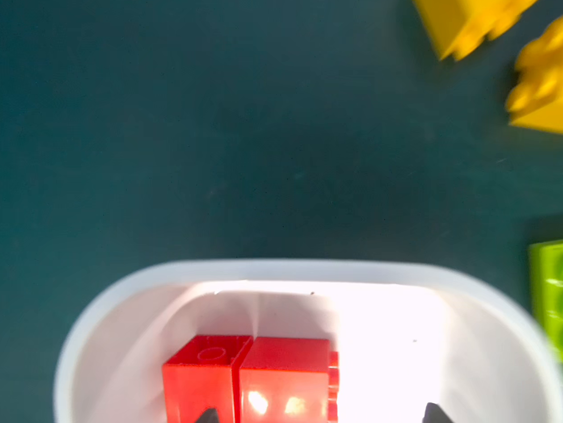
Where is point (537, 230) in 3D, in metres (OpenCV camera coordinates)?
(0.124, 0.009, 0.130)

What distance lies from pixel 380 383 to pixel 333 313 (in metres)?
0.042

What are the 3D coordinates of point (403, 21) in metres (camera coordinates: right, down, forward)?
(0.057, -0.080, 0.139)

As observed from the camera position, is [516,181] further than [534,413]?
Yes

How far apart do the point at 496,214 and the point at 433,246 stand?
0.109 feet

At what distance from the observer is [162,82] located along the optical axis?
163 mm

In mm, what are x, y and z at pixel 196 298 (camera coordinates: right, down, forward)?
(-43, 43, 160)

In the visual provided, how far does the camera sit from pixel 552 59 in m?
0.107

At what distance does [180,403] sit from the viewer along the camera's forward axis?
13.1 cm

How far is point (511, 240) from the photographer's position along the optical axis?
5.22 inches

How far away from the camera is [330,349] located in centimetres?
14.9

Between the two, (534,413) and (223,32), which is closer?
(534,413)

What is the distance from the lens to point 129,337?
0.123 meters

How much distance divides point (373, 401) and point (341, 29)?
0.173 metres

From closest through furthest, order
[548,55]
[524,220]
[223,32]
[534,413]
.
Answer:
[534,413] → [548,55] → [524,220] → [223,32]

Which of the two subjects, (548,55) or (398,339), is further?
(398,339)

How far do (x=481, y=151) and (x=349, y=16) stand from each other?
0.280 feet

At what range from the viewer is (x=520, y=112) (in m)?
0.121

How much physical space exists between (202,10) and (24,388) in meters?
0.220

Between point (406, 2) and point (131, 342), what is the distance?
0.181m

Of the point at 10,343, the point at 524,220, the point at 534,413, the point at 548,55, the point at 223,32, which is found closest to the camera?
the point at 534,413

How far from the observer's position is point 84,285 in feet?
0.585

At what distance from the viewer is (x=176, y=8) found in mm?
160
